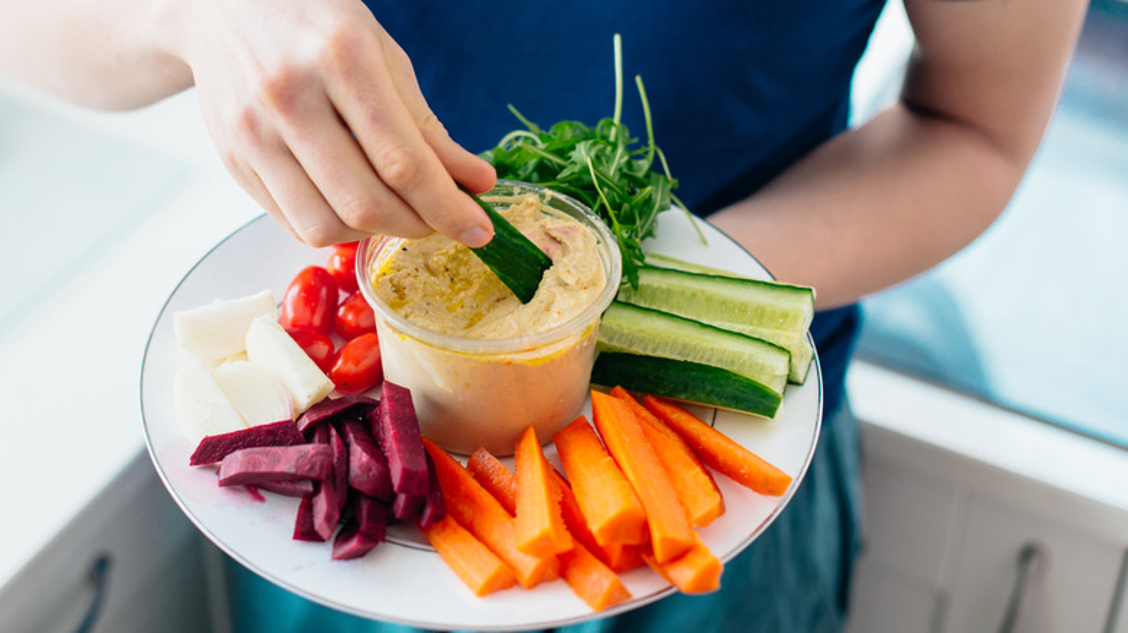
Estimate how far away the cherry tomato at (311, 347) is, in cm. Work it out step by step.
Edges: (287, 329), (328, 372)
True span ≈ 2.5 cm
Span in the image = √((328 − 287)² + (372 − 329)²) = 59 px
Focal length ≈ 1620 px
Depth = focal length × true span ÷ span in the image = 1620 × 2.5 ÷ 59 = 68.6 cm
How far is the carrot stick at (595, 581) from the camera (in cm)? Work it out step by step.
Edges: (564, 553), (619, 605)
True span ≈ 2.7 cm
Span in the image = √((619 − 564)² + (605 − 553)²) = 76 px
Depth = focal length × true span ÷ span in the image = 1620 × 2.7 ÷ 76 = 57.6 cm
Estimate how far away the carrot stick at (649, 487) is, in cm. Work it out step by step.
Edges: (601, 392), (678, 557)
True span ≈ 6.9 cm
Span in the image = √((678 − 601)² + (557 − 392)²) = 182 px
Depth = focal length × true span ÷ span in the image = 1620 × 6.9 ÷ 182 = 61.4 cm
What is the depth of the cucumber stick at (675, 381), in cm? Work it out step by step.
Edges: (594, 364), (782, 400)
True span ≈ 7.7 cm
Span in the image = √((782 − 594)² + (400 − 364)²) = 191 px
Depth = focal length × true span ÷ span in the image = 1620 × 7.7 ÷ 191 = 65.3 cm
